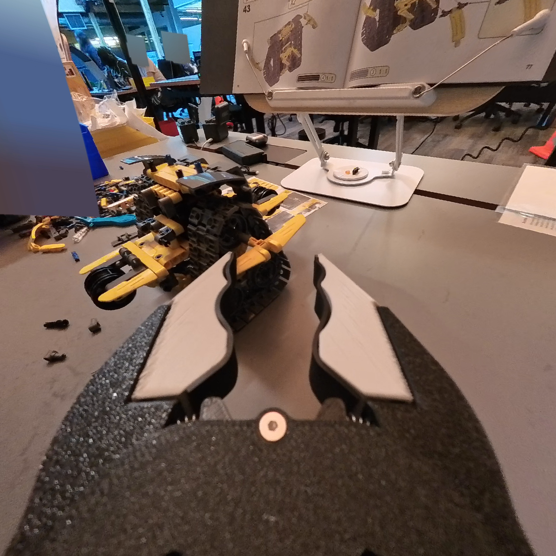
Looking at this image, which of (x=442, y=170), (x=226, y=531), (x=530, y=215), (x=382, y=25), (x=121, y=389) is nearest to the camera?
(x=226, y=531)

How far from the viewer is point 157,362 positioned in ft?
0.231

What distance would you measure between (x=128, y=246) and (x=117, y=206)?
0.881 ft

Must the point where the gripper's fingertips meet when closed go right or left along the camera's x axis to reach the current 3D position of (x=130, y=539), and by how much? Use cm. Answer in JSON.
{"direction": "left", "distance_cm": 2.4}

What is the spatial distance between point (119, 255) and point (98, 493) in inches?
7.74

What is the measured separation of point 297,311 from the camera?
231 millimetres

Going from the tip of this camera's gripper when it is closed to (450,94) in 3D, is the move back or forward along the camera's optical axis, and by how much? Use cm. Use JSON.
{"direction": "forward", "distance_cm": 8.9}

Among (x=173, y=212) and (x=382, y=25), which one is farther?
(x=382, y=25)

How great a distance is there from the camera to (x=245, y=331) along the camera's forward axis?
0.722 feet

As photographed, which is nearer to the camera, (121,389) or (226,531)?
(226,531)

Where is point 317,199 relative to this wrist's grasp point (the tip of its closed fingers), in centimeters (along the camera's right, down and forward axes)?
(6.7, -11.9, 24.1)

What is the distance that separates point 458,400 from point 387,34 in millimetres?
344

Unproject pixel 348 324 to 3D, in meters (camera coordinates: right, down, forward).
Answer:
(0.026, 0.017, 0.084)

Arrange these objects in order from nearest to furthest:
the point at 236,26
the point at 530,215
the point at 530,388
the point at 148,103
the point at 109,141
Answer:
the point at 530,388
the point at 530,215
the point at 236,26
the point at 109,141
the point at 148,103

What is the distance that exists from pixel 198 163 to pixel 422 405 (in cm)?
19.2

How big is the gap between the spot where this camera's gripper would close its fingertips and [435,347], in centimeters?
15.3

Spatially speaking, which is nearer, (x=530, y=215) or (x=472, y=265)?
(x=472, y=265)

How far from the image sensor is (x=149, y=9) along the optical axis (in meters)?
4.872

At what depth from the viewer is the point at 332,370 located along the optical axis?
6.9cm

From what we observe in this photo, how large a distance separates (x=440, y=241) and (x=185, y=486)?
33.5 centimetres

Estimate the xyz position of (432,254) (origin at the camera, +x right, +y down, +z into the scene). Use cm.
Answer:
(17.9, -2.8, 27.1)

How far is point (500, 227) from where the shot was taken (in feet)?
0.959

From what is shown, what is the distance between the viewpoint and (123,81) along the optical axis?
3463 millimetres

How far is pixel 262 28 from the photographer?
0.320 metres

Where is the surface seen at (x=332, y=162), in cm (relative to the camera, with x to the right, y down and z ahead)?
(11.5, -24.5, 49.3)

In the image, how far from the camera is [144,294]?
26.8cm

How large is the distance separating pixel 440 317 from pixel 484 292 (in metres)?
0.059
